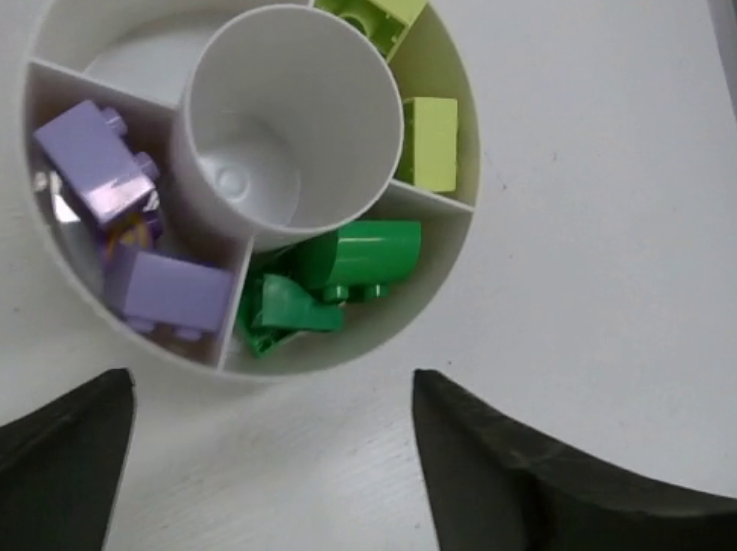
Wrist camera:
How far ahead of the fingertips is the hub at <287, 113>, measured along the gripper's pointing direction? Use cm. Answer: 10.9cm or so.
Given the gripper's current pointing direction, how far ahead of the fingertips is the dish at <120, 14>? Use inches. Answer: About 5.4in along the axis.
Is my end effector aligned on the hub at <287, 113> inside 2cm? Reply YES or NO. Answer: YES.
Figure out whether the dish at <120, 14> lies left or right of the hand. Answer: From what I can see, left.
